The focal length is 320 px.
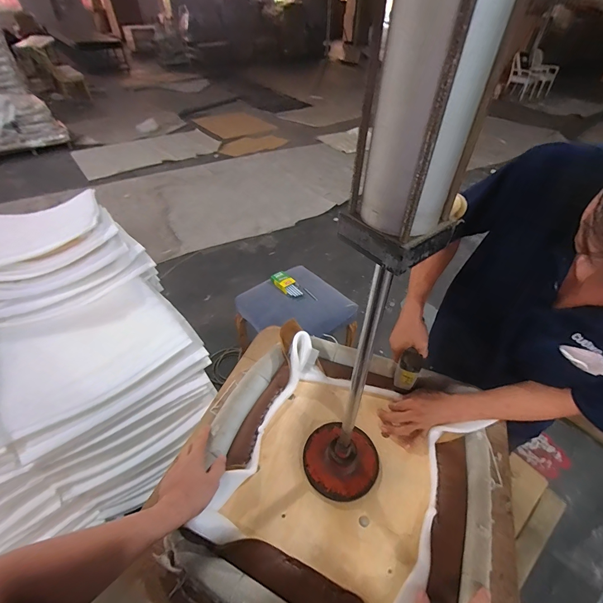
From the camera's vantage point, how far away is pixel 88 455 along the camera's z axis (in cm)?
109.1

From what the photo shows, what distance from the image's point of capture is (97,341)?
1210 mm

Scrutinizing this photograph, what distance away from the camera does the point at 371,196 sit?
263mm

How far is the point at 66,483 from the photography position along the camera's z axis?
1.099m

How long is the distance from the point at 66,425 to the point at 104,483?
38.8 cm

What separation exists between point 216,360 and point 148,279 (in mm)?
827

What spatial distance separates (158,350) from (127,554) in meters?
0.791

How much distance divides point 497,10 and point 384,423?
2.213 feet

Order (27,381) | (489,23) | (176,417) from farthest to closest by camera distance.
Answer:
(176,417) > (27,381) > (489,23)

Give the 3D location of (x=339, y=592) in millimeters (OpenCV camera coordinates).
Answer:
(60, 455, 508)

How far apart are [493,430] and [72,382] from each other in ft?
4.060

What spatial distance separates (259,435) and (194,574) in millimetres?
238

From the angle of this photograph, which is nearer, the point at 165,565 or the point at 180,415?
the point at 165,565

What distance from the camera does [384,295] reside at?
1.130 feet

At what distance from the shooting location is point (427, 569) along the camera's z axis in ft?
1.668

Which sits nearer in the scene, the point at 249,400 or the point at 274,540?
the point at 274,540

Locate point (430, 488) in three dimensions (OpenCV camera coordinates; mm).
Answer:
(240, 346, 602)

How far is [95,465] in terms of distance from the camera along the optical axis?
1.139m

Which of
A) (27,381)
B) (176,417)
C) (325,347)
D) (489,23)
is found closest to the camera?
(489,23)

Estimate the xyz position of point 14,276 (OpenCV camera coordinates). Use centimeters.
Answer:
(-103.9, -9.2, 117.8)

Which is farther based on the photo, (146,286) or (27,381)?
(146,286)

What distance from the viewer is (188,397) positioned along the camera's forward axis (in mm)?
1250

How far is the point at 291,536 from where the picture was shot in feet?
1.814
